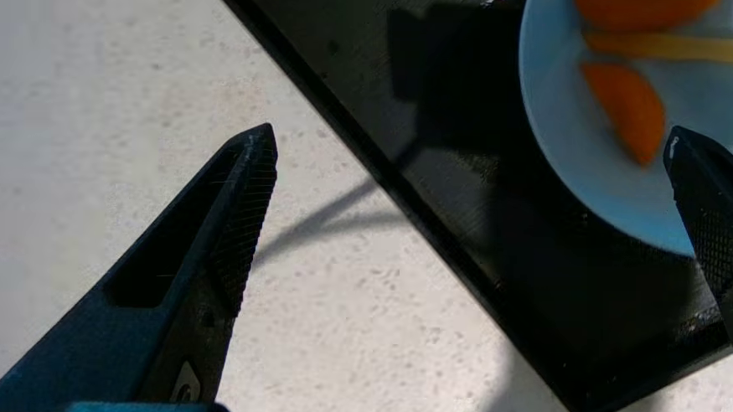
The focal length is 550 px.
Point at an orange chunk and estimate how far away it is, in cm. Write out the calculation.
Pixel: (629, 99)
Endpoints: (610, 117), (655, 92)
Apparent size = √((655 - 610)² + (117 - 92)²) = 51 px
Actual size ≈ 1.8 cm
Distance from the camera = focal length · actual size / apparent size = 550 · 1.8 / 51 = 19.4 cm
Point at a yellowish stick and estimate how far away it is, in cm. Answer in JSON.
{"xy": [670, 47], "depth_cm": 19.5}
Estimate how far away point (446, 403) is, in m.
0.29
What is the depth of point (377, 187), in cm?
27.1
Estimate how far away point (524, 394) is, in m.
0.28
